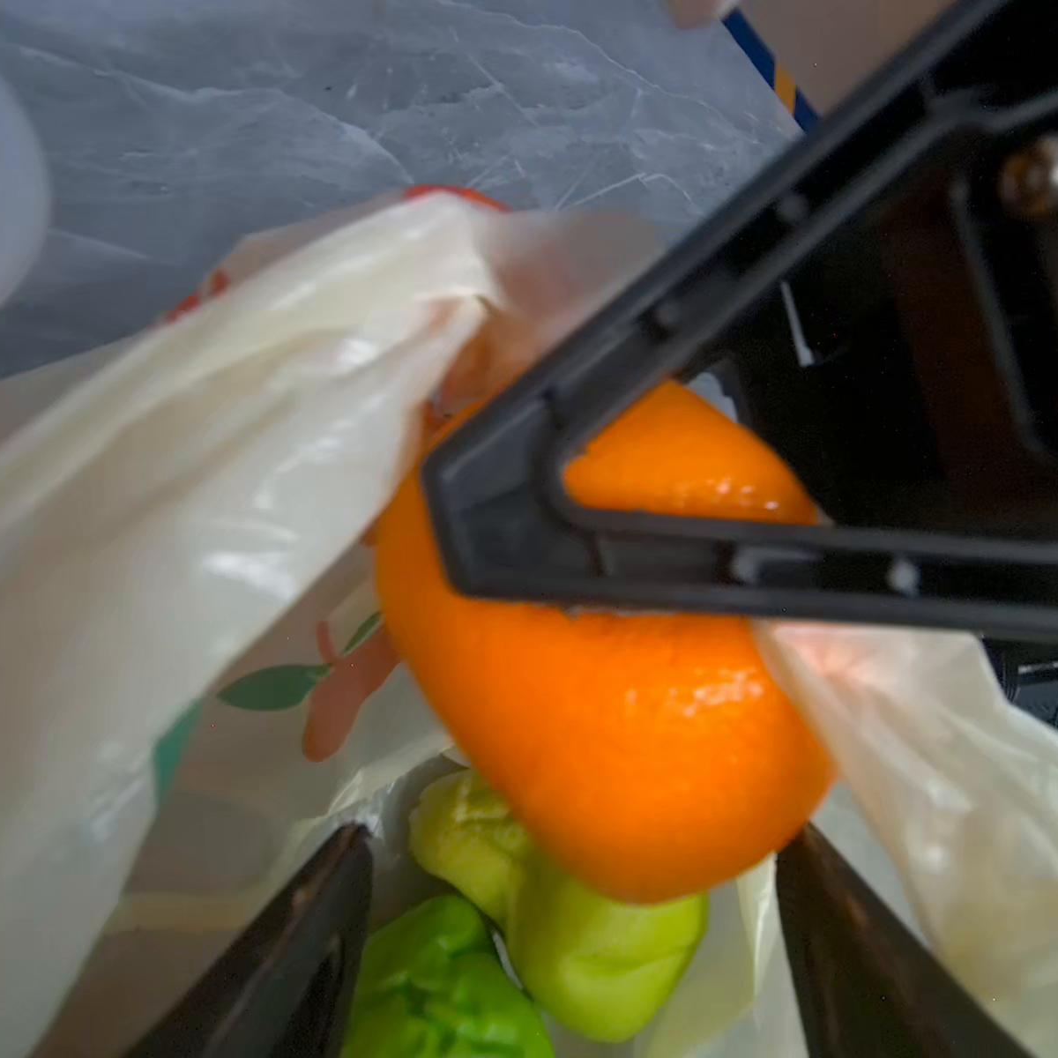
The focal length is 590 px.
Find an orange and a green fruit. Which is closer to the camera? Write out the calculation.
Orange: pixel (641, 743), depth: about 6.6 cm
Green fruit: pixel (600, 957), depth: about 14.5 cm
Comparison: 6.6 < 14.5
Closer to the camera: orange
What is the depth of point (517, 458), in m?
0.063
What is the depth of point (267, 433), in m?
0.062
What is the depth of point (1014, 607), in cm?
5.9
